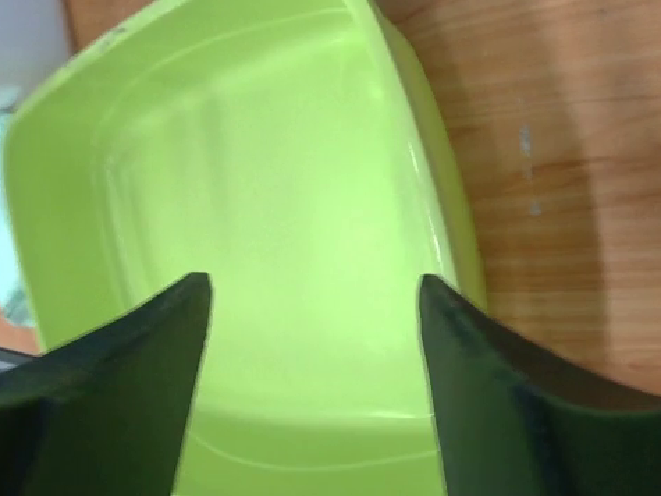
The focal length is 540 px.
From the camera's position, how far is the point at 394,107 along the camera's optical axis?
197 mm

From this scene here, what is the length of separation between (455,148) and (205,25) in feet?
0.478

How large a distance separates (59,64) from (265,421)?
342 millimetres

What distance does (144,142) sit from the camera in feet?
1.391

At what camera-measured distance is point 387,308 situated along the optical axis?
0.317 metres

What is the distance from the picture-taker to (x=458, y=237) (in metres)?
0.206

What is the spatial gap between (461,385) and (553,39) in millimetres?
188

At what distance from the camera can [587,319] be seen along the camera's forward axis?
0.824ft

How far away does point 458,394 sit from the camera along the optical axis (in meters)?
0.106

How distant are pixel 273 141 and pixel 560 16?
181mm

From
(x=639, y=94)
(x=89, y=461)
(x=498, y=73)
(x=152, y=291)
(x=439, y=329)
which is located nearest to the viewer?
(x=89, y=461)

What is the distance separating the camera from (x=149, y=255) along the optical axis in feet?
1.476

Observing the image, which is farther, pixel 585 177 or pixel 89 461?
pixel 585 177

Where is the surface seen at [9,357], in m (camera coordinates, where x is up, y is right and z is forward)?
(-0.135, -0.399, 0.680)

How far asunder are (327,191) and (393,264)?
0.059m

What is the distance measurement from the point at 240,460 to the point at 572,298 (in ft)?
0.781

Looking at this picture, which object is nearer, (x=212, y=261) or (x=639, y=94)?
(x=639, y=94)

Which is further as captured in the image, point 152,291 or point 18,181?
point 152,291

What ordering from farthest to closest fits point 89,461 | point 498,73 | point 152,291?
point 152,291, point 498,73, point 89,461

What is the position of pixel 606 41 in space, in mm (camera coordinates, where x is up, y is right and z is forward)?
(87, 116, 220)

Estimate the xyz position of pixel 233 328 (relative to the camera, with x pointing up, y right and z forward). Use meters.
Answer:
(-0.059, -0.072, 0.407)

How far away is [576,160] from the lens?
0.238 metres

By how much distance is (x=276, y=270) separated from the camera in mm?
366
